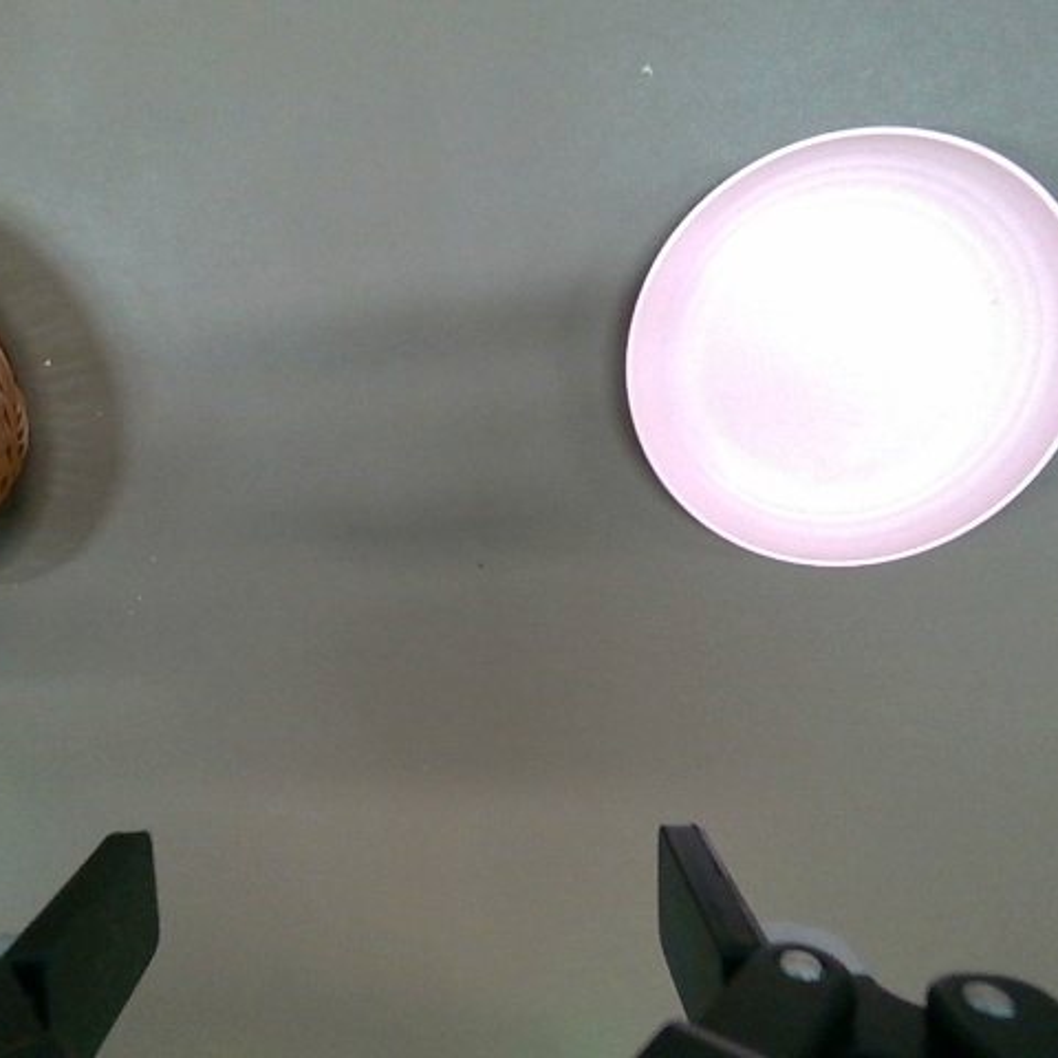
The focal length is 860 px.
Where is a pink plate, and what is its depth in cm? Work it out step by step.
Location: (867, 320)
Endpoints: (862, 128), (862, 563)
Size in the image = 563 - 128 = 435 px
Actual size ≈ 19.8 cm
Depth = focal length * actual size / size in the image = 860 * 19.8 / 435 = 39.1 cm
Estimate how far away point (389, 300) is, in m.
0.449
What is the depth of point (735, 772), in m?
0.495
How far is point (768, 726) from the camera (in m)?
0.479
